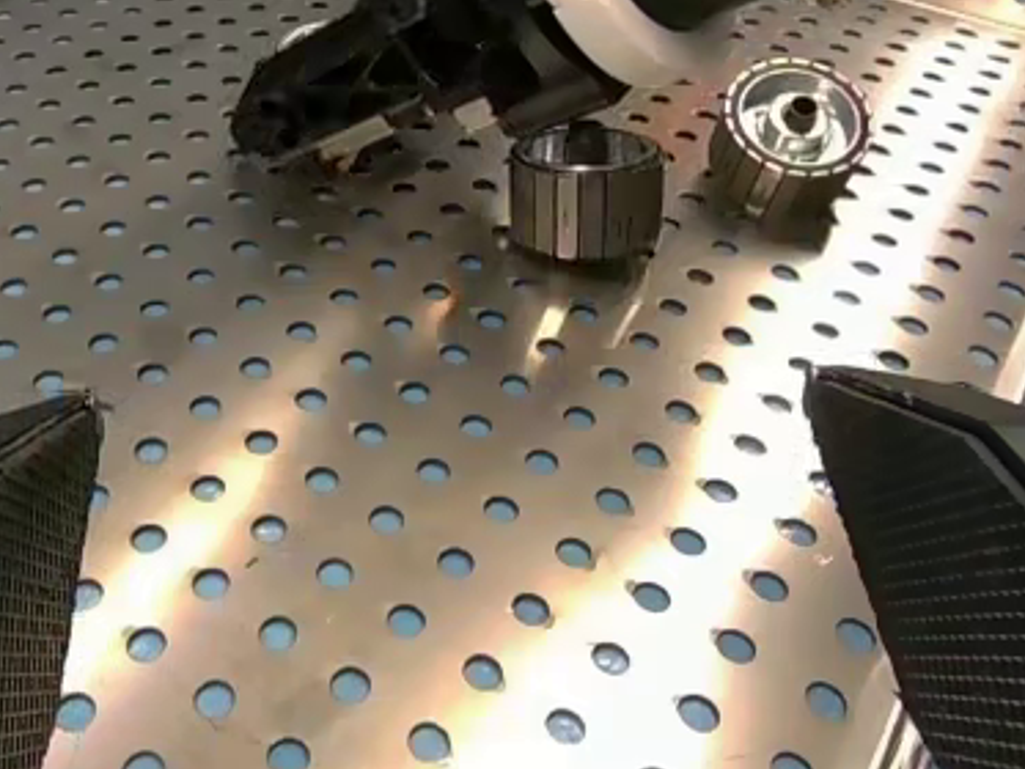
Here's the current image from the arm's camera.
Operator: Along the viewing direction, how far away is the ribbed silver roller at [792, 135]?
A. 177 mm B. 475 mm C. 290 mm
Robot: C. 290 mm
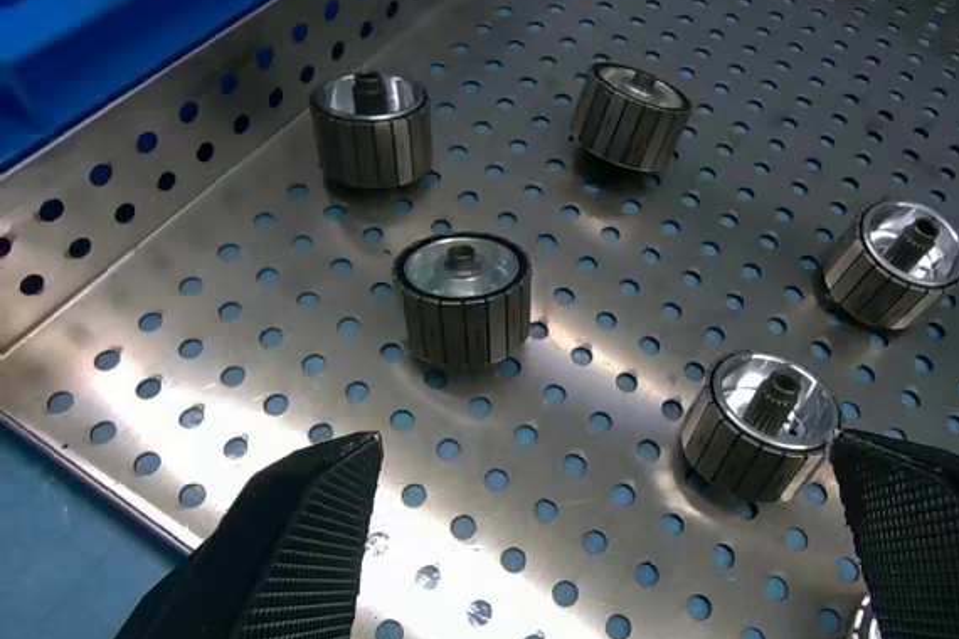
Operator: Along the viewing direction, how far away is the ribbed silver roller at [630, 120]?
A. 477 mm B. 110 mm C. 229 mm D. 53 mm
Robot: C. 229 mm
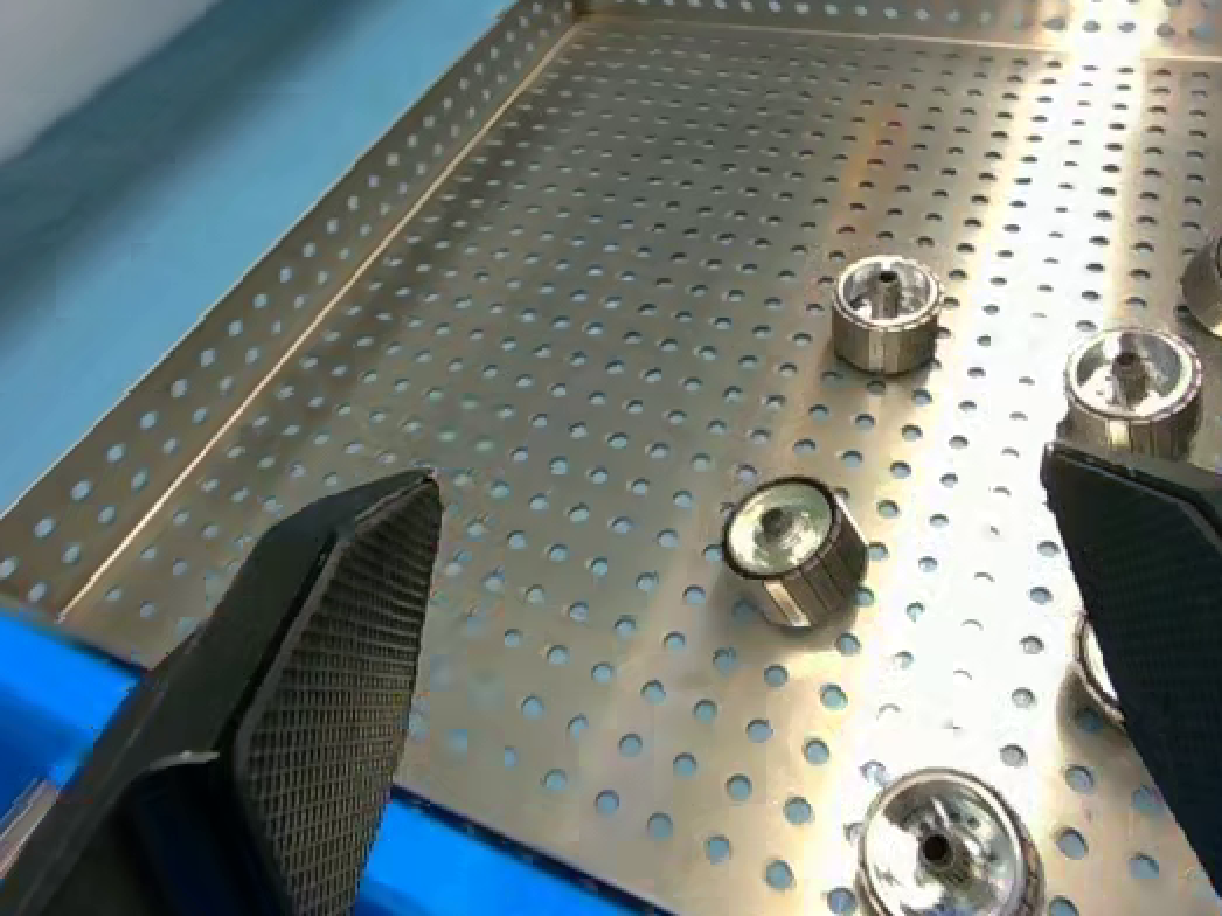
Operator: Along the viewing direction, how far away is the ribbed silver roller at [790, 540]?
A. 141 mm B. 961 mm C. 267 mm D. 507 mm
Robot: C. 267 mm
